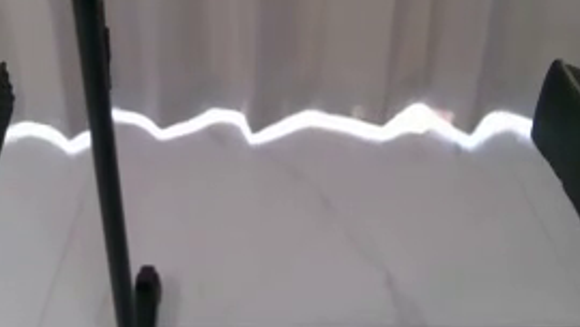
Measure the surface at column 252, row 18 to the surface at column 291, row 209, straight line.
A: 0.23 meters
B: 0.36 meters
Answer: B
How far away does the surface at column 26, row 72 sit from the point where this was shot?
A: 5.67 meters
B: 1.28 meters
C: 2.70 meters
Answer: B
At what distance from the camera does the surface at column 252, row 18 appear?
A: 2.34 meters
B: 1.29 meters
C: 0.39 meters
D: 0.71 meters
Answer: B
